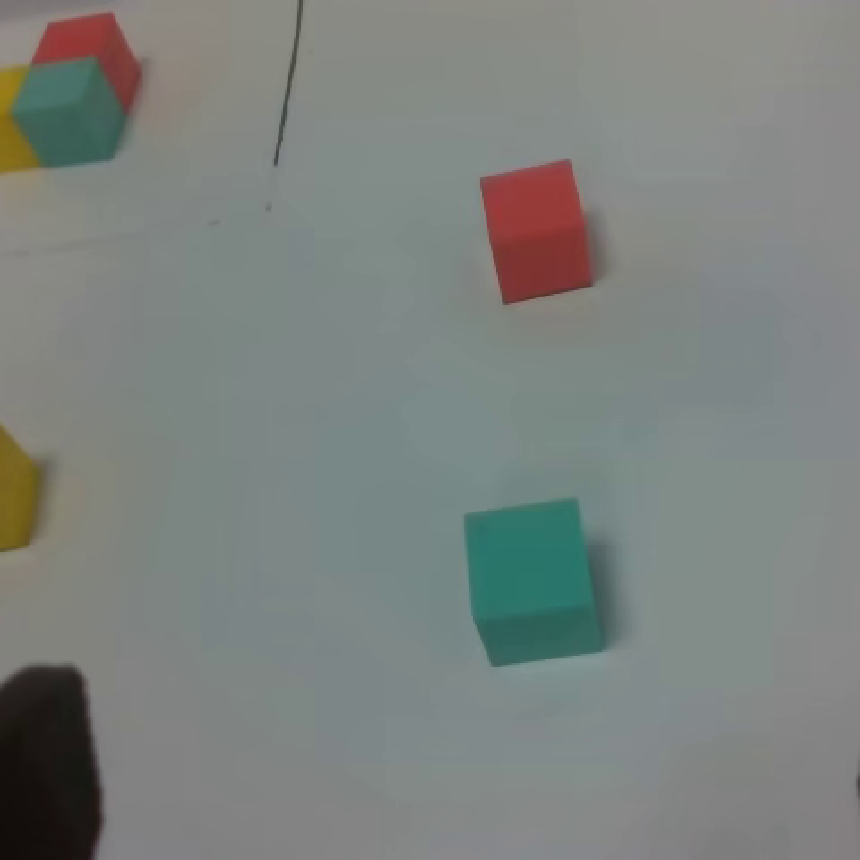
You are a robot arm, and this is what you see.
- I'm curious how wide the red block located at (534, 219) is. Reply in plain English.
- Best guess: 3.9 centimetres.
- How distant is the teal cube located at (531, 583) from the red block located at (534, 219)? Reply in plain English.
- About 17.1 centimetres apart.
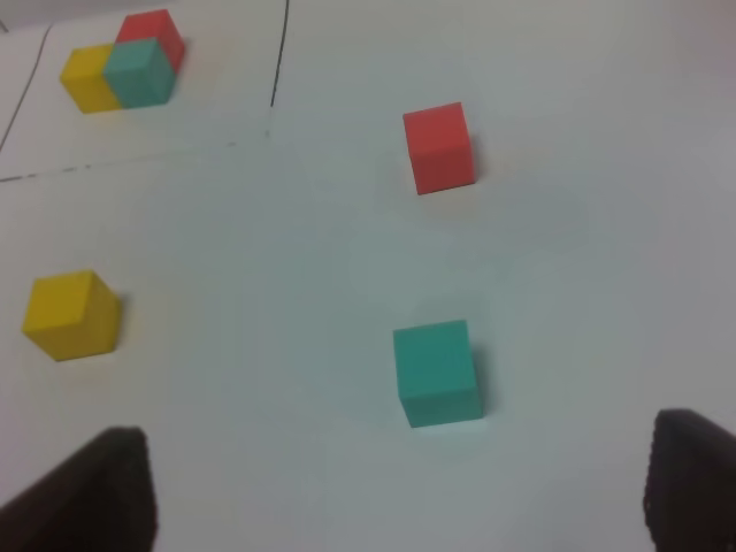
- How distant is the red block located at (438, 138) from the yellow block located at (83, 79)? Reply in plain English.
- About 31.5 centimetres apart.
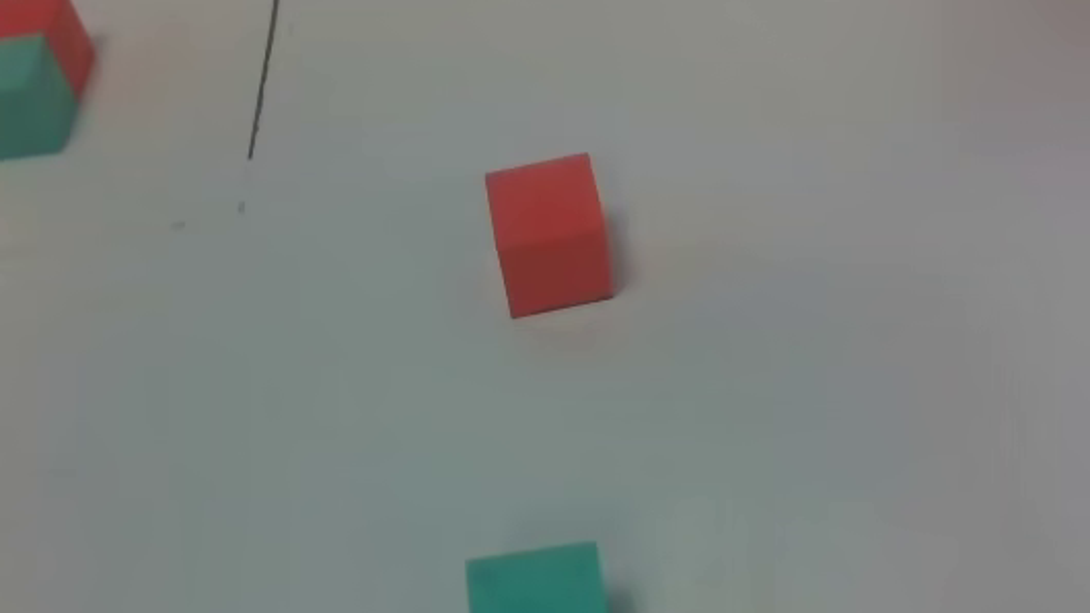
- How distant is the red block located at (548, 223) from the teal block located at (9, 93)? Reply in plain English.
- About 27.2 centimetres apart.
